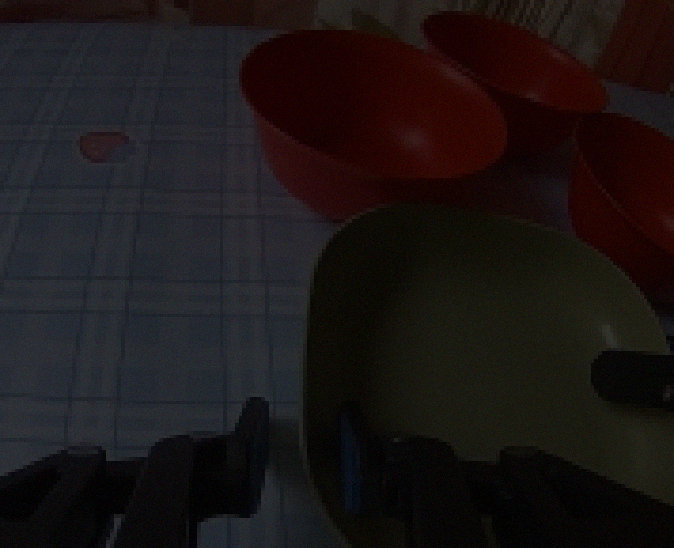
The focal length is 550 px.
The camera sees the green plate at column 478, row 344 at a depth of 7.9 inches.
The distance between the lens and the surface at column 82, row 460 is 3.3 inches.
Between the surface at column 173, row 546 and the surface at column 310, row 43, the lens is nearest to the surface at column 173, row 546.
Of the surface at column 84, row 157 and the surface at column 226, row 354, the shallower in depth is the surface at column 226, row 354.
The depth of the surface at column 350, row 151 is 10.8 inches.
